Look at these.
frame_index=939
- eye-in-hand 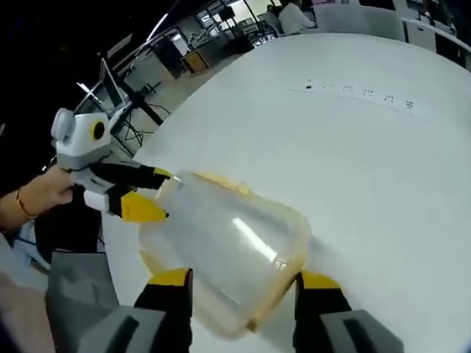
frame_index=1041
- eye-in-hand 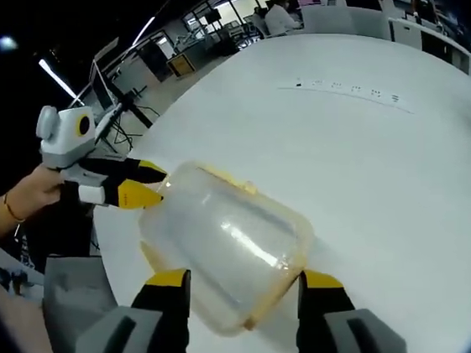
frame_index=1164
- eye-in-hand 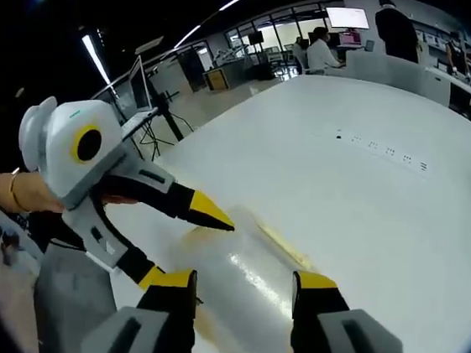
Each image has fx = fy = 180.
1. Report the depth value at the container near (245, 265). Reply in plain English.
Its depth is about 21.6 centimetres.
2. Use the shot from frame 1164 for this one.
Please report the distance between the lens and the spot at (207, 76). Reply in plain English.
Approximately 446.8 centimetres.
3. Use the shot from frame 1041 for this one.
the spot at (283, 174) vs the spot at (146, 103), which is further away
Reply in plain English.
It's the spot at (146, 103).
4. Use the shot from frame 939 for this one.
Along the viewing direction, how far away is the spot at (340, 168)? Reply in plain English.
About 18.7 centimetres.
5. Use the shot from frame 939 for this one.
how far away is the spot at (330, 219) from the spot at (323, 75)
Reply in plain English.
Around 33.6 centimetres.
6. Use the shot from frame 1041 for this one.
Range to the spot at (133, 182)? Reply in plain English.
The spot at (133, 182) sits about 15.9 centimetres away.
